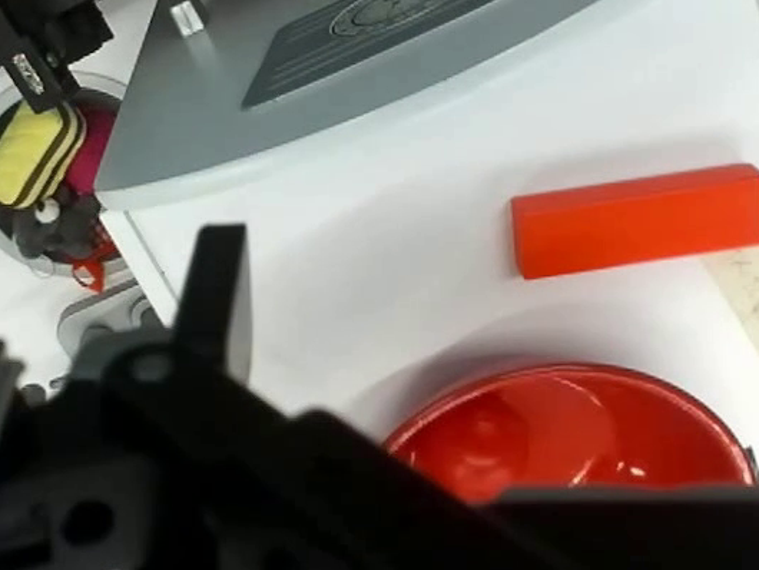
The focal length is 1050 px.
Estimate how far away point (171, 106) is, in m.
0.422
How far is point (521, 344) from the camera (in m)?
0.418
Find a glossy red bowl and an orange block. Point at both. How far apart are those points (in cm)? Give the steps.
Glossy red bowl: pixel (546, 426), depth ≈ 41.5 cm
Orange block: pixel (673, 215), depth ≈ 38.9 cm
Difference in the image plane ≈ 9.5 cm
Depth difference = 41.5 − 38.9 = 2.6 cm
Distance = √(difference in the image plane² + depth difference²) = √(9.5² + 2.6²) = 9.8 cm
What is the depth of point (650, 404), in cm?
38.5
